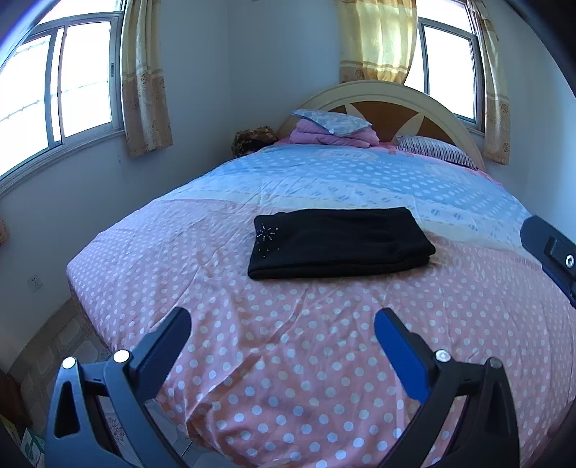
**Estimate the distance that separates the black pants near (338, 243) and the polka-dot bedspread near (288, 378).**
~8.0 in

**In this picture, how far from the camera is the polka-dot bedspread near (288, 378)?**
Depth: 7.0 in.

**Work out how far the black pants near (338, 243) is from the camera's viewpoint.**
12.5 in, roughly.

**In this picture, how far from the camera is point (268, 295)?**
That's 10.6 in.

**Is it point (237, 155) or point (277, 406) that's farther from the camera?**
That would be point (237, 155).

**Compared with point (279, 121), is point (334, 256) closer to the camera? Yes or no?**
Yes

**Depth to point (261, 351), please.**
About 7.9 in.

